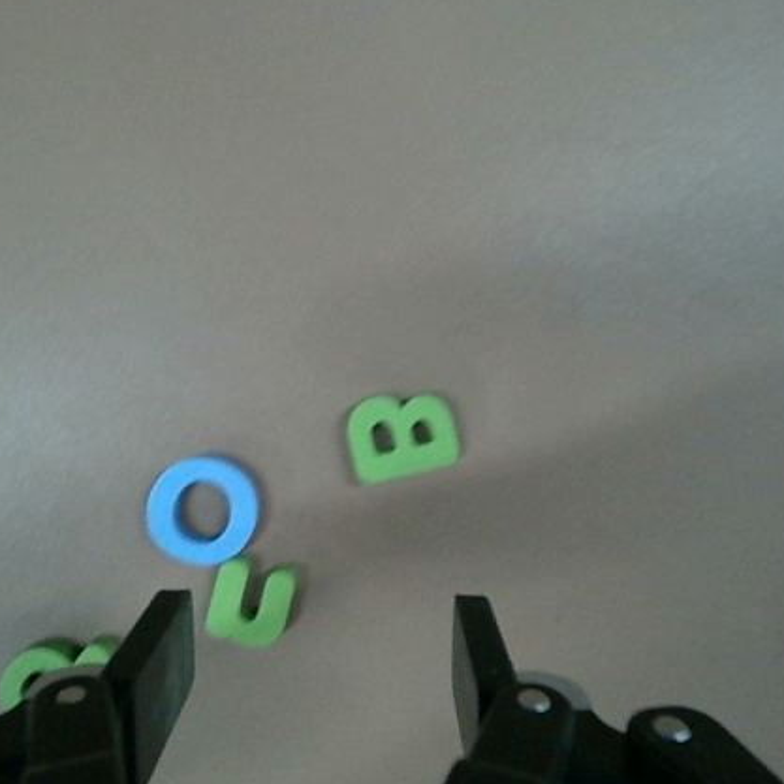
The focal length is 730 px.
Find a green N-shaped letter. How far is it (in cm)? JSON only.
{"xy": [395, 437], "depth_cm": 22.1}
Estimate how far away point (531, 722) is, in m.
0.108
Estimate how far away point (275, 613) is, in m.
0.215
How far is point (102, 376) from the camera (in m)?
0.220
